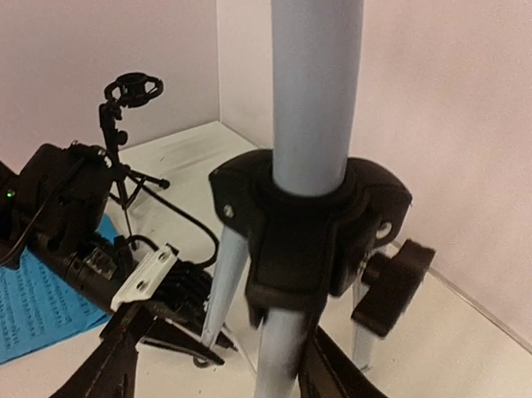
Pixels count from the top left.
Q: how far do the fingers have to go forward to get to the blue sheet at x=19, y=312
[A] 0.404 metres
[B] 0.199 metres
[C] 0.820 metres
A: [B] 0.199 metres
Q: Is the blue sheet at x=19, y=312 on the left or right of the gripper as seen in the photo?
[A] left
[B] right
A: [A] left
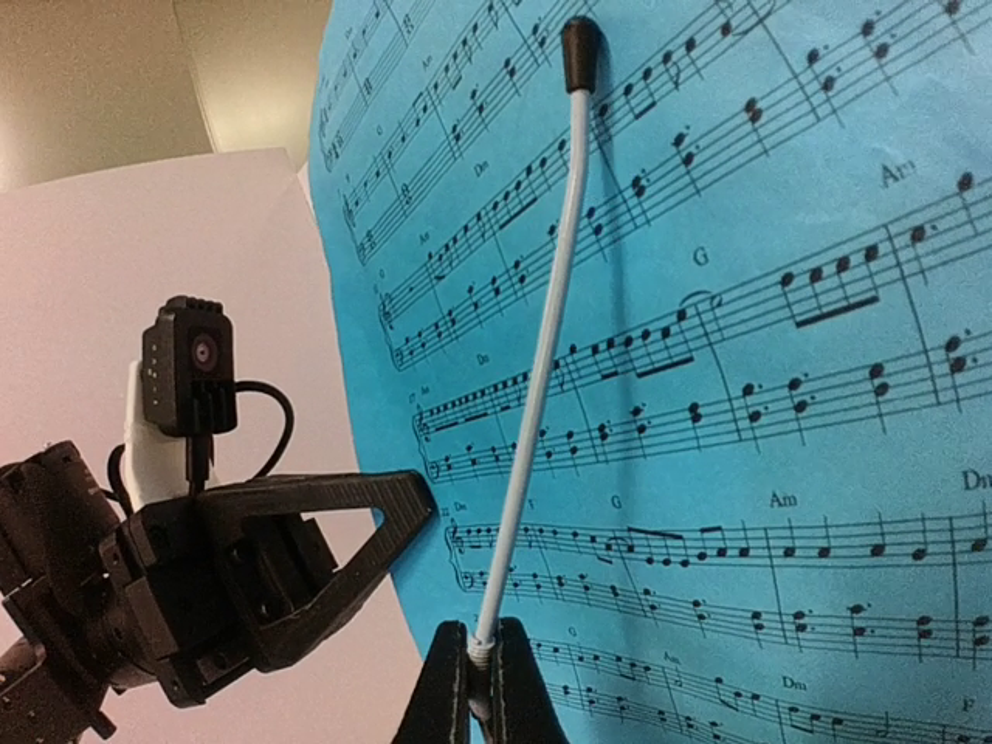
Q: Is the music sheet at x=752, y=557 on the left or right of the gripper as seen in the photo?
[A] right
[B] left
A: [A] right
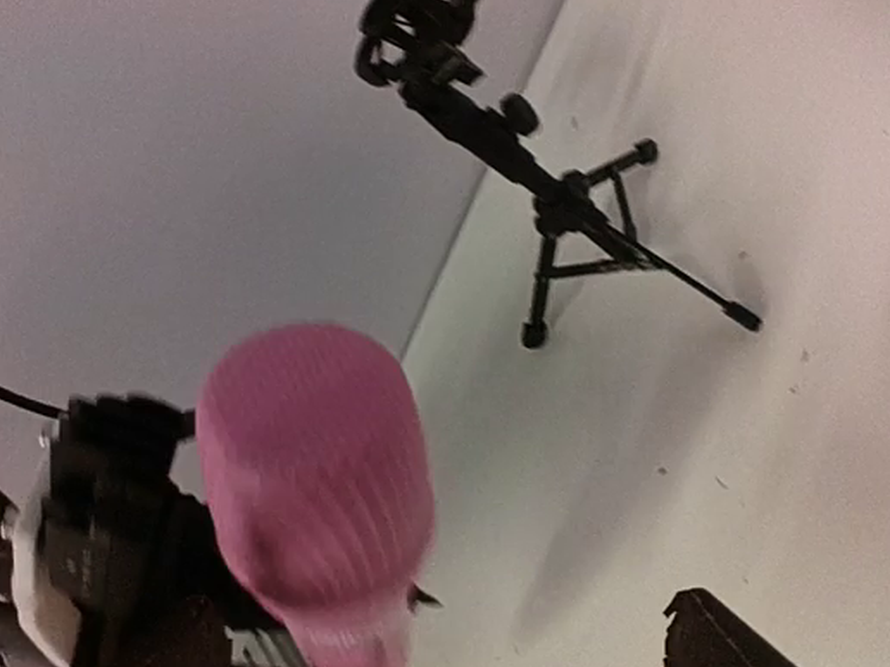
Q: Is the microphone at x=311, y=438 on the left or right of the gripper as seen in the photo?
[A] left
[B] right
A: [A] left
